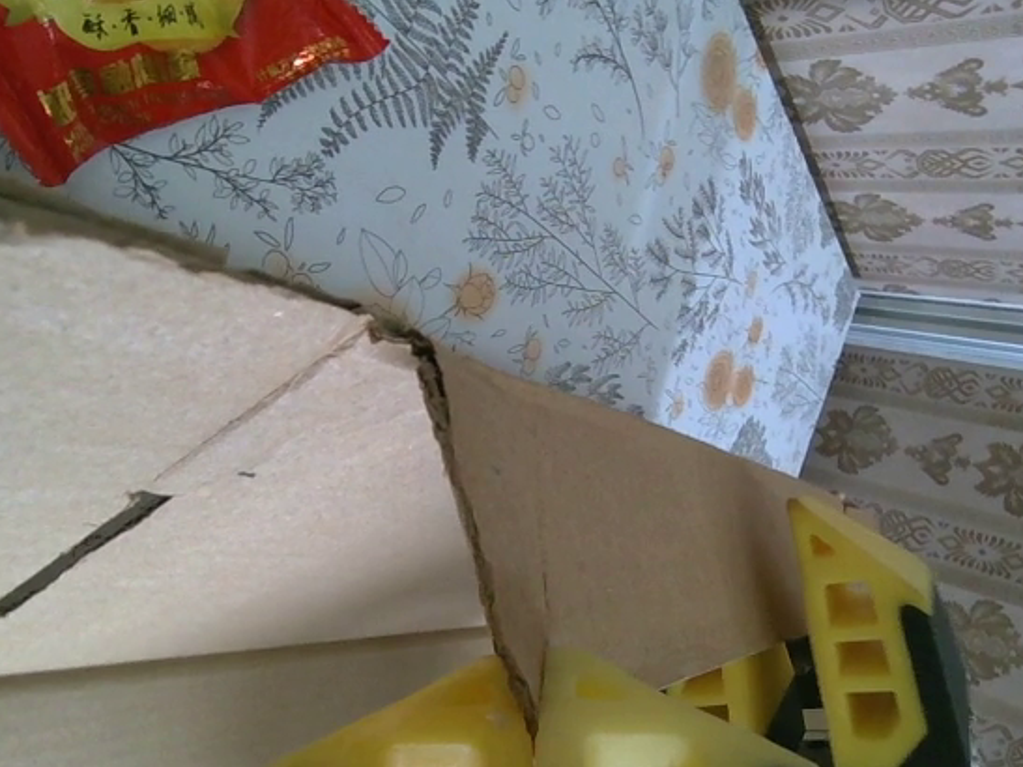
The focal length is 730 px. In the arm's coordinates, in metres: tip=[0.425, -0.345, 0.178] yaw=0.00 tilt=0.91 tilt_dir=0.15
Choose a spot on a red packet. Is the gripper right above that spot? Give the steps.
Red packet: at (144, 55)
Going straight down, the gripper lands at: (119, 476)
Gap right in the picture ≈ 0.028 m
Gap up in the picture ≈ 0.091 m
Picture right, in the arm's axes = (cos(yaw), sin(yaw)) = (cos(0.00), sin(0.00)) = (1.000, 0.000)
Picture up, in the arm's axes = (-sin(yaw), cos(yaw)) = (0.000, 1.000)
Move = gap right · picture right + gap up · picture up = 0.028 · (1.000, 0.000) + 0.091 · (0.000, 1.000) = (0.028, 0.091) m
Target = tip + move = (0.425, -0.345) + (0.028, 0.091) = (0.453, -0.254) m
Length of the move = √(0.028² + 0.091²) = 0.095 m
Lined up (within 0.02 m)? 0.095 ≥ 0.02, so no
